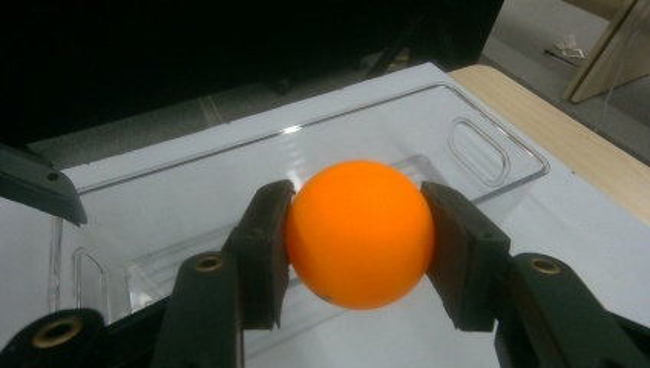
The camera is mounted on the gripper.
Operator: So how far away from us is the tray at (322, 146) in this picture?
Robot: 0.243 m
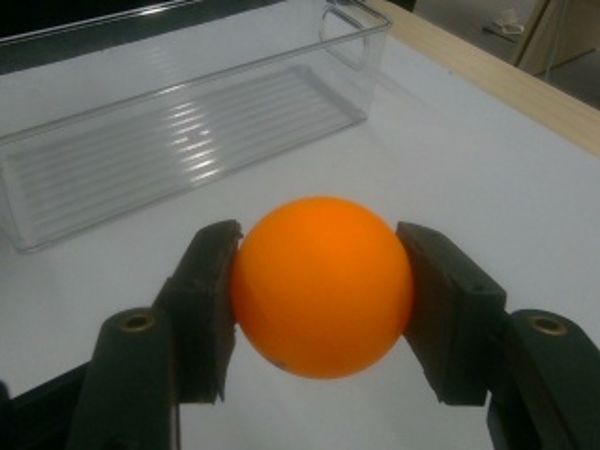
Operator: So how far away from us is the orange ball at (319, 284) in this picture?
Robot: 0.074 m
